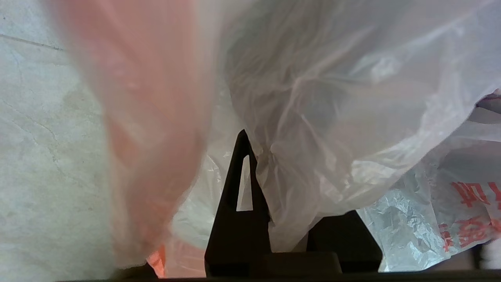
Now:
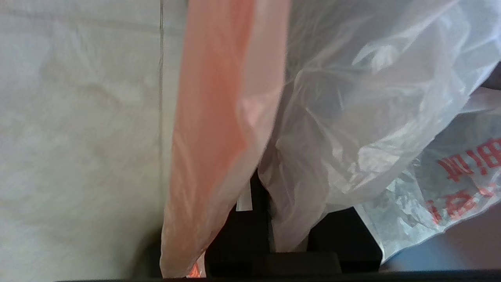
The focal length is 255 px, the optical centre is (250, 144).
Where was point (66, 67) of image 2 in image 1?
[88, 97]
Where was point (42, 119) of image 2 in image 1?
[51, 141]
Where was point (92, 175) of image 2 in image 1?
[85, 199]
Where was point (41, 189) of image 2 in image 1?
[28, 207]
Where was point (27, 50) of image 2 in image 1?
[57, 79]
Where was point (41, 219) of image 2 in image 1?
[18, 238]
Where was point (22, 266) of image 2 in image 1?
out of view
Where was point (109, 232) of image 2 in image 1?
[86, 258]
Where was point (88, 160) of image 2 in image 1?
[84, 184]
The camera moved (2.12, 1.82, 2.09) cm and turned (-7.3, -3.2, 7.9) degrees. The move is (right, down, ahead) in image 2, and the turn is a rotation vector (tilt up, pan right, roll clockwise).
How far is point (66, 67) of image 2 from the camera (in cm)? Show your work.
Same point in image 1: (88, 97)
Lens distortion: small
With the camera's turn undone = (88, 97) rotated by (7.3, 3.2, -7.9) degrees = (96, 87)
Parallax in x = 96 − 66 = 30 px
Pixels from centre = 96 − 250 = -154 px
Depth = (focal length × move right − pixels from centre × move ahead) / parallax = (255 × 2.12 − (-154) × 2.09) / 30 = (540.6 − (-321.86)) / 30 = 862.46 / 30 = 28.7 cm
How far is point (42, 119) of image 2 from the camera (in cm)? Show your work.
Same point in image 1: (51, 141)
Lens distortion: small
With the camera's turn undone = (51, 141) rotated by (7.3, 3.2, -7.9) degrees = (72, 135)
Parallax in x = 72 − 42 = 30 px
Pixels from centre = 72 − 250 = -178 px
Depth = (focal length × move right − pixels from centre × move ahead) / parallax = (255 × 2.12 − (-178) × 2.09) / 30 = (540.6 − (-372.02)) / 30 = 912.62 / 30 = 30.4 cm
